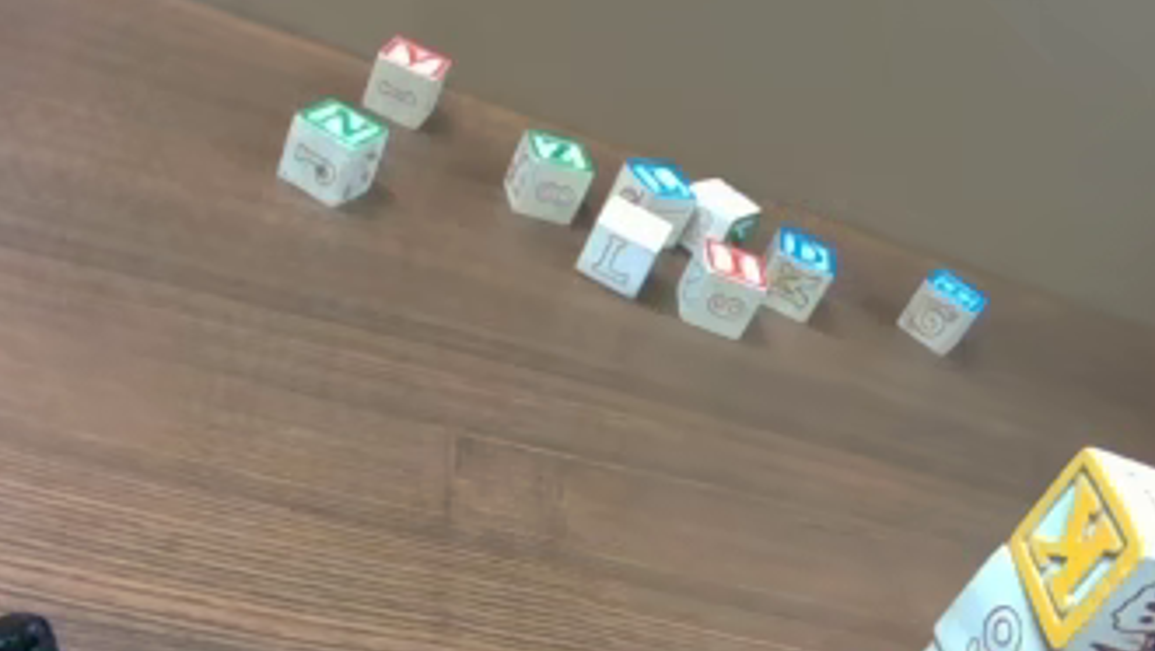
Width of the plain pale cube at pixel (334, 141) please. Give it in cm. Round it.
I'd estimate 4 cm.
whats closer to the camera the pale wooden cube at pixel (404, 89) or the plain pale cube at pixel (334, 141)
It looks like the plain pale cube is nearer.
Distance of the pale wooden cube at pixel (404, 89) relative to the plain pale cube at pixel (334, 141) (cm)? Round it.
Somewhere around 9 cm.
